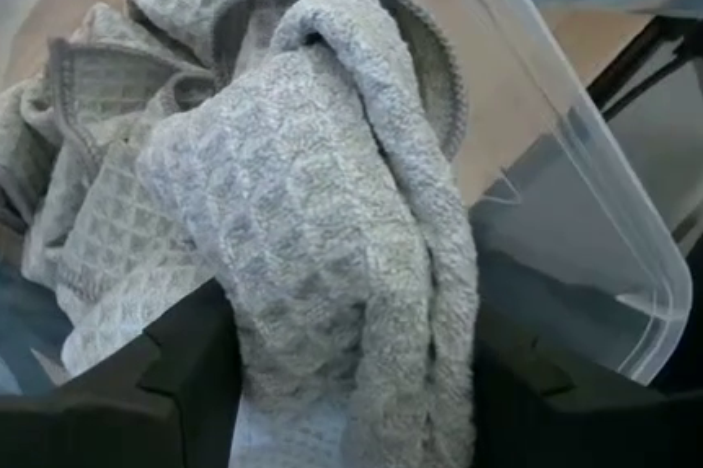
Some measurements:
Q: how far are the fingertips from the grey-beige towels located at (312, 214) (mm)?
36 millimetres away.
